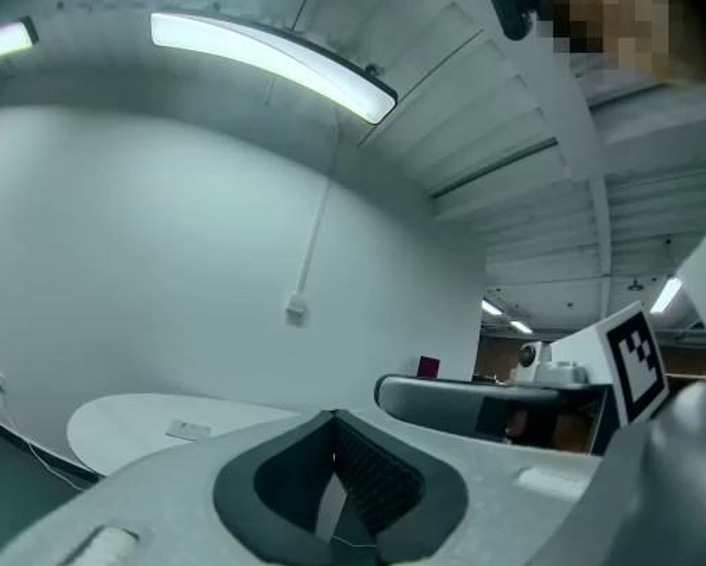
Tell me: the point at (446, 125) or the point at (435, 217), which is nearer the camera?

point at (446, 125)

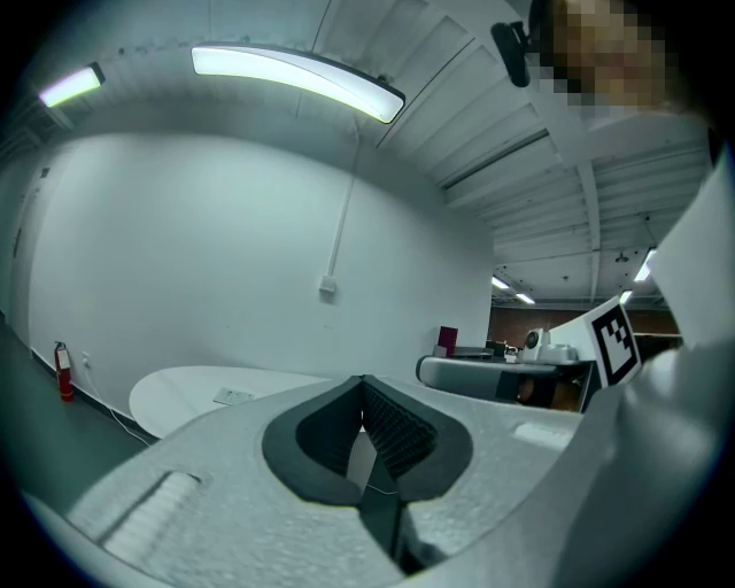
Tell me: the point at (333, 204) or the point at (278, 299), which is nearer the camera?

point at (278, 299)

